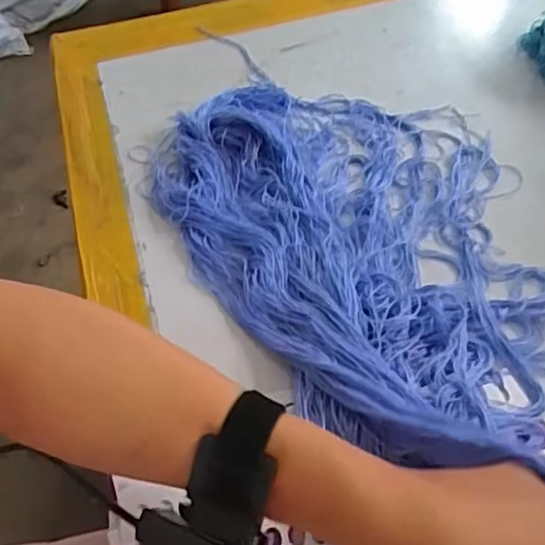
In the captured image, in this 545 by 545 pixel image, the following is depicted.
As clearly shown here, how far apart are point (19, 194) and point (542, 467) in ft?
4.798

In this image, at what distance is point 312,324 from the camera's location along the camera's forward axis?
0.429 m

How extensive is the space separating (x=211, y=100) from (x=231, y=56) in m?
0.099

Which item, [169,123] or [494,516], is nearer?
[494,516]

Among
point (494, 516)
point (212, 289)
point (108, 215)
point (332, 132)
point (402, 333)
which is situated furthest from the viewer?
point (332, 132)

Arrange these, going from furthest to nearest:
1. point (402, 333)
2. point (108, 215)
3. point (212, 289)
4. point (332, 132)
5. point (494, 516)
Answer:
1. point (332, 132)
2. point (108, 215)
3. point (212, 289)
4. point (402, 333)
5. point (494, 516)

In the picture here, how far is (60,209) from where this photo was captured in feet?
4.935

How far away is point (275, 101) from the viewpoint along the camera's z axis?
0.608 metres

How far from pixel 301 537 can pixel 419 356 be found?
141mm

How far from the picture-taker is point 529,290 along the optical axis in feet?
1.529

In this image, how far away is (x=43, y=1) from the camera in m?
1.988

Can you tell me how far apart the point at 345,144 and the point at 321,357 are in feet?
0.812

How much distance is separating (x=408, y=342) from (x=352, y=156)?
0.680 ft

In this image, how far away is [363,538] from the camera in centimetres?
27.3

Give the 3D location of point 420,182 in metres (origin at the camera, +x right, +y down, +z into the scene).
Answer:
(0.124, -0.078, 0.542)

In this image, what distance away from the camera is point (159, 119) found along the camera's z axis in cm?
61.4

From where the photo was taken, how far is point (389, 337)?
1.396 feet

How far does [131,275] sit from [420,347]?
0.229m

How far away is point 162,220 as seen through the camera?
524 millimetres

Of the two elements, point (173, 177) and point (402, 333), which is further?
point (173, 177)

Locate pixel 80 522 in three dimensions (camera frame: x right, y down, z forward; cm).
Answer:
(-15.9, 20.5, 50.4)

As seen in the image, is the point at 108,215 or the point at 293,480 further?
the point at 108,215

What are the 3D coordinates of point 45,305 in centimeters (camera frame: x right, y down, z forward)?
(-11.1, 1.6, 29.5)
